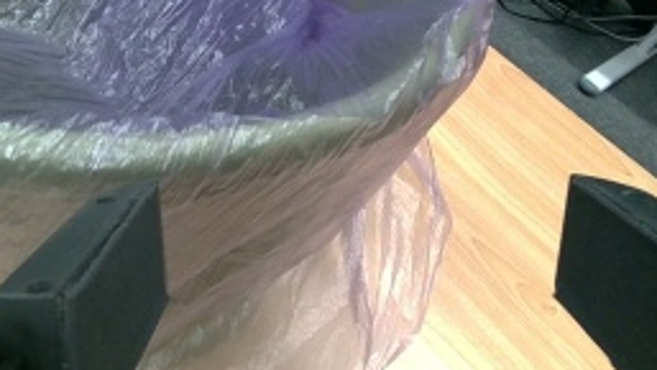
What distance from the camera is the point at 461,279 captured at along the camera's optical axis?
0.345 metres

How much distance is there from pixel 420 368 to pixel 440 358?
14mm

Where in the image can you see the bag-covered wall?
(285,205)

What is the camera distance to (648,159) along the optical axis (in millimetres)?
1510

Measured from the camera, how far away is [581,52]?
173.5 cm

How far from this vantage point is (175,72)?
0.169 metres

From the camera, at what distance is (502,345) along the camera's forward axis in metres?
0.326

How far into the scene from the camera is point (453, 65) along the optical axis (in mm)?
139

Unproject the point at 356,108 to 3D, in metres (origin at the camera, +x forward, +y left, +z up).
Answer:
(0.122, -0.006, 0.017)

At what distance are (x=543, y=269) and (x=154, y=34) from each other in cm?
29.5

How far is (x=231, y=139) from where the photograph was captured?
10.2cm

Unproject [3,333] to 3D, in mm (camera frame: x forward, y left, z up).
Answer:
(64, 38, -17)

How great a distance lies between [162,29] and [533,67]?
5.314 ft

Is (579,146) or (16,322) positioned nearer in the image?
(16,322)

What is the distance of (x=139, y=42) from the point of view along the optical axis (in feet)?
0.550

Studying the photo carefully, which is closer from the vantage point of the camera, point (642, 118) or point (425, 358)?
point (425, 358)

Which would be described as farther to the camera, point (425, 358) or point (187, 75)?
point (425, 358)

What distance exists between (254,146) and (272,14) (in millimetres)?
89
